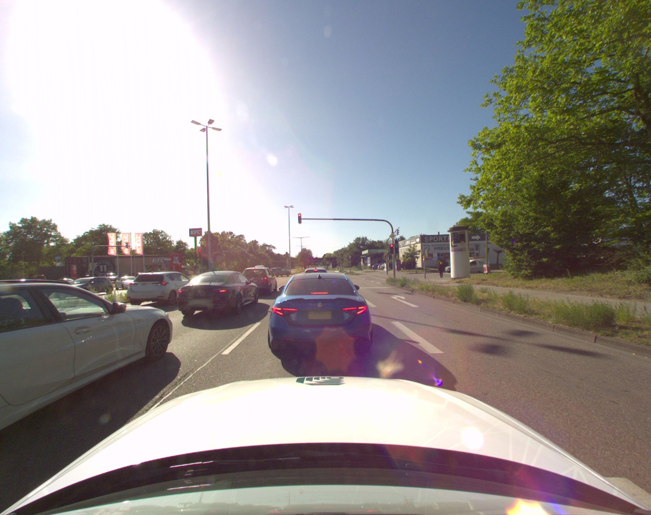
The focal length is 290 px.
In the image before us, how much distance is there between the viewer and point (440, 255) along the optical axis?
55.7 m

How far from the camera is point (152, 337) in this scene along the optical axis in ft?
15.1

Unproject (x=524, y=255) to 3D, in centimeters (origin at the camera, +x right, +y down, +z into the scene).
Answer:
(989, -7, 1482)

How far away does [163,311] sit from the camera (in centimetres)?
507

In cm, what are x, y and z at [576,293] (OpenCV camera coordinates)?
(949, 134, 1133)

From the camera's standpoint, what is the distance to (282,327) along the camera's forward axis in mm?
4560

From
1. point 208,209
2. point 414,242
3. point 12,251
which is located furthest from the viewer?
point 12,251

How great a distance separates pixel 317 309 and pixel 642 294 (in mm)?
11009

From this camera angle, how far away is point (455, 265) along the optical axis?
74.7 ft

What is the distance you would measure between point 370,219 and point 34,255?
9070 cm

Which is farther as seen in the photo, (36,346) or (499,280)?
(499,280)

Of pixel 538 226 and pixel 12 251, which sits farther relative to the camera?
pixel 12 251

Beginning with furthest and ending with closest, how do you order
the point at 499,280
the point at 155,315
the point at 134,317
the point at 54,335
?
the point at 499,280 > the point at 155,315 > the point at 134,317 > the point at 54,335

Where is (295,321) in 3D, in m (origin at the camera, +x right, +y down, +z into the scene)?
(-0.49, 1.03, 4.69)

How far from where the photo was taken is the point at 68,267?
60.7 meters

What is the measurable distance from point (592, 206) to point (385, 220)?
47.4 ft

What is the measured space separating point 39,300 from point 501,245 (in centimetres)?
1862

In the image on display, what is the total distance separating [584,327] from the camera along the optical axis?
20.7 ft

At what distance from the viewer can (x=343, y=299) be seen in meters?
4.69

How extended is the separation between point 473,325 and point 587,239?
31.0ft

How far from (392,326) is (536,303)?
508 cm

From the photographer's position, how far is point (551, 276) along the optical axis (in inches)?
568

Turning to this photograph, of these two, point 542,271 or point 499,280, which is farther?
point 499,280
